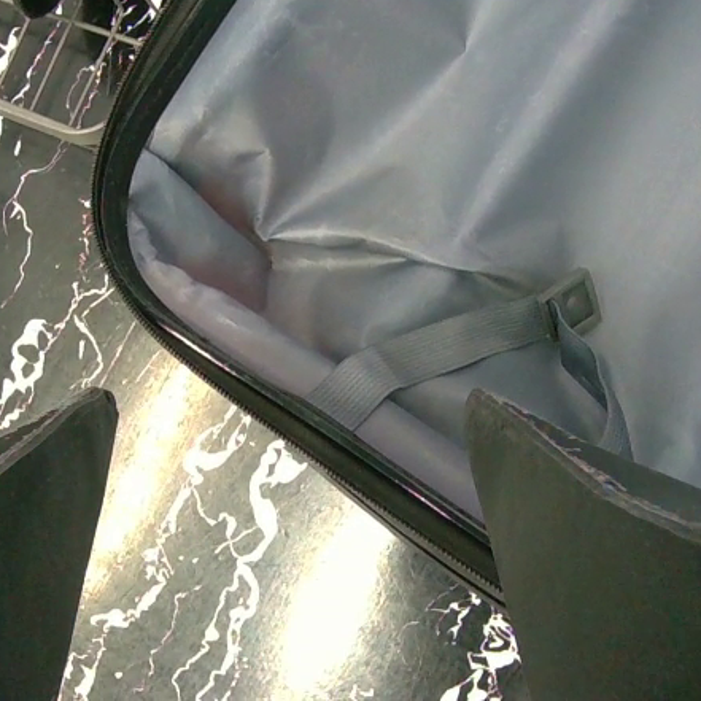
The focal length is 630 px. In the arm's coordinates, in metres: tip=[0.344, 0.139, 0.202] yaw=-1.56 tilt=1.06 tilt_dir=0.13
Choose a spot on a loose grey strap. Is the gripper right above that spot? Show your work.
Loose grey strap: pixel (431, 355)
Going straight down, the gripper lands at: (337, 418)
Gap right in the image ≈ 0.034 m
Gap up in the image ≈ 0.030 m
Image right, in the arm's axes = (cos(yaw), sin(yaw)) = (cos(-1.56), sin(-1.56)) = (0.011, -1.000)
Image up, in the arm's axes = (-sin(yaw), cos(yaw)) = (1.000, 0.011)
Move = gap right · image right + gap up · image up = 0.034 · (0.011, -1.000) + 0.030 · (1.000, 0.011) = (0.030, -0.034) m
Target = tip + move = (0.344, 0.139) + (0.030, -0.034) = (0.374, 0.105) m
Distance to move = √(0.030² + (-0.034)²) = 0.045 m
Lined up (within 0.02 m)? 0.045 ≥ 0.02, so no
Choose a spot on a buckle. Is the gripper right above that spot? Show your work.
Buckle: pixel (574, 301)
Going straight down, the gripper lands at: (337, 418)
Gap right in the image ≈ 0.103 m
Gap up in the image ≈ 0.056 m
Image right, in the arm's axes = (cos(yaw), sin(yaw)) = (cos(-1.56), sin(-1.56)) = (0.011, -1.000)
Image up, in the arm's axes = (-sin(yaw), cos(yaw)) = (1.000, 0.011)
Move = gap right · image right + gap up · image up = 0.103 · (0.011, -1.000) + 0.056 · (1.000, 0.011) = (0.057, -0.102) m
Target = tip + move = (0.344, 0.139) + (0.057, -0.102) = (0.401, 0.037) m
Distance to move = √(0.057² + (-0.102)²) = 0.117 m
Lined up (within 0.02 m)? 0.117 ≥ 0.02, so no
